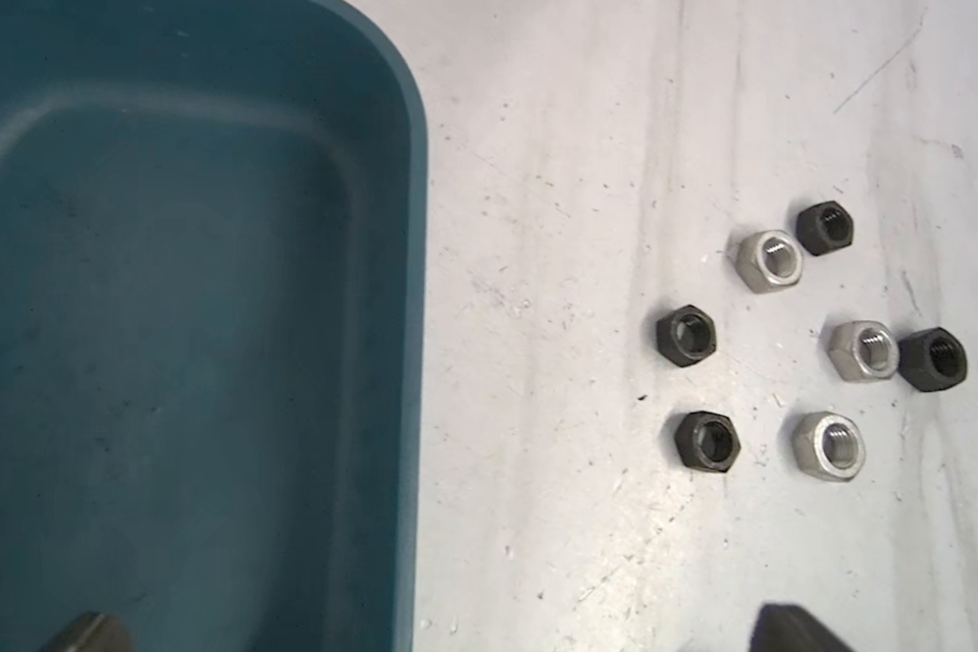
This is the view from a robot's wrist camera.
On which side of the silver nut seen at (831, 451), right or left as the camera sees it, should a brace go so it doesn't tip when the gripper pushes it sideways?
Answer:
right
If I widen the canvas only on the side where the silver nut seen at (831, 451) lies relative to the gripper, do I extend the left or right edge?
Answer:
right
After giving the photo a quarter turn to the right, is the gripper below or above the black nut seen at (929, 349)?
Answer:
above
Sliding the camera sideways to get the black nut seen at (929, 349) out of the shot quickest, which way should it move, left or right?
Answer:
left
